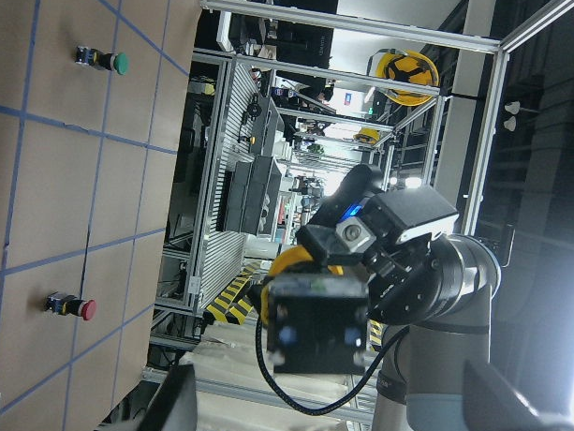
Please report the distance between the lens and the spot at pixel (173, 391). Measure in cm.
Approx. 12.6 cm
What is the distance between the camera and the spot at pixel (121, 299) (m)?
Approx. 1.130 m
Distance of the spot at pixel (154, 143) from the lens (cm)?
Approx. 115.8 cm
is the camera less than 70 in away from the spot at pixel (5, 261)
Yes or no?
Yes
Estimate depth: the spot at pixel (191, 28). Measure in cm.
Approx. 128.4 cm
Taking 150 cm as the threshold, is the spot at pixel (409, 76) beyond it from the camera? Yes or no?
Yes
